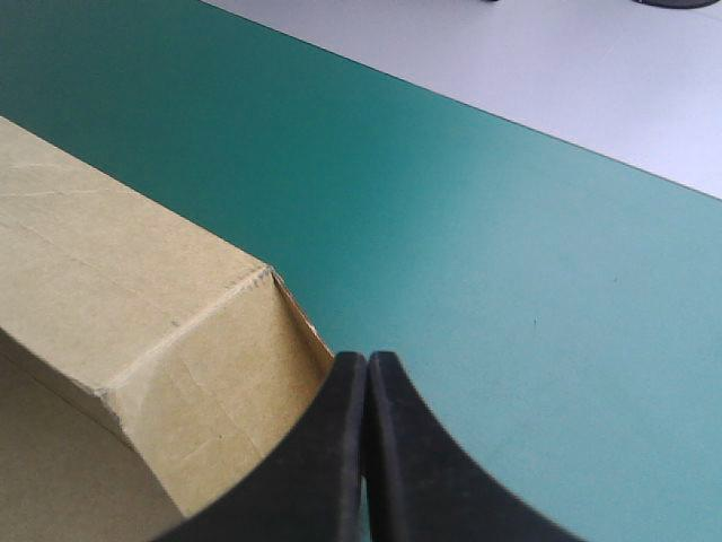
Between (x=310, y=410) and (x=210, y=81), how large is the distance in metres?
0.63

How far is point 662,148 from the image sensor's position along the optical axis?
58.5 centimetres

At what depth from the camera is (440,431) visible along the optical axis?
0.09 metres

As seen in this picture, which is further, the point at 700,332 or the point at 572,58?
the point at 572,58

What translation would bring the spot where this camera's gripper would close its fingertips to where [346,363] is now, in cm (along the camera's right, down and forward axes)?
(-0.4, -0.9, -1.2)

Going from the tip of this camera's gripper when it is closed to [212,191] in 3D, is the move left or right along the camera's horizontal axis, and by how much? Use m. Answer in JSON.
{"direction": "left", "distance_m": 0.151}

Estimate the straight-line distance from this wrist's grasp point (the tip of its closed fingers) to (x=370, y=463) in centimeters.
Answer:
2.3

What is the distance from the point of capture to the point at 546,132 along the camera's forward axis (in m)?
0.60

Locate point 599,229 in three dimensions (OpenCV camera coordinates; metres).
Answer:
(0.227, -0.014, 0.532)

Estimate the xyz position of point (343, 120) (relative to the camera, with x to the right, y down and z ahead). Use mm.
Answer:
(-18, -138, 620)

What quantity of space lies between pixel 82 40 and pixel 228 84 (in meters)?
0.21

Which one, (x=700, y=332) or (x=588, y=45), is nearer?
(x=700, y=332)

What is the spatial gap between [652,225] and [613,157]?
0.09 meters

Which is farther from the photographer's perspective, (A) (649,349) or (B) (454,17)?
(B) (454,17)

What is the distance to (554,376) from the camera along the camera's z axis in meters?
0.46

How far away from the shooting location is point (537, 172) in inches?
22.54

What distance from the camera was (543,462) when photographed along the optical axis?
0.42 metres

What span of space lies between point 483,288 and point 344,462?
43.8 cm

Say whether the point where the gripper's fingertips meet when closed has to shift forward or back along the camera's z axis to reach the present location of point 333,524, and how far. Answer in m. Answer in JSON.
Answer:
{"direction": "back", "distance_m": 0.061}

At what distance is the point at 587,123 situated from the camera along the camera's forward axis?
1.992ft

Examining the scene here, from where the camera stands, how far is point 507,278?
0.51m

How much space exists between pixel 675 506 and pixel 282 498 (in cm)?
43.7

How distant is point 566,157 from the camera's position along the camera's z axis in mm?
582

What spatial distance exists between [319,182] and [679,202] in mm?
354

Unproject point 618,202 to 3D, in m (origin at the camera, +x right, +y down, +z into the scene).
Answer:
(0.253, -0.041, 0.549)
